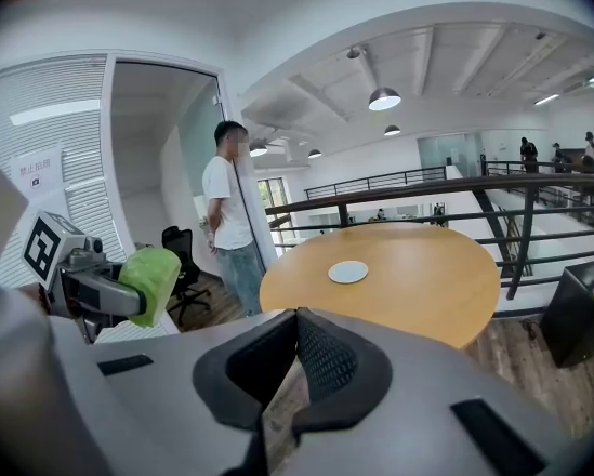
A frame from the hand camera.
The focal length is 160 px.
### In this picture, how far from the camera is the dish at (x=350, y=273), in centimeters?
62 cm

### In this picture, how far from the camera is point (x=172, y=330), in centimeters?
74 cm

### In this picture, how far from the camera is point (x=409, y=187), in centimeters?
92 cm

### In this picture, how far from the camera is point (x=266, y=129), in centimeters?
470 cm

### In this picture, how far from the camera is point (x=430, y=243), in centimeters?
64 cm

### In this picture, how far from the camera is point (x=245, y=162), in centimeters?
137 cm

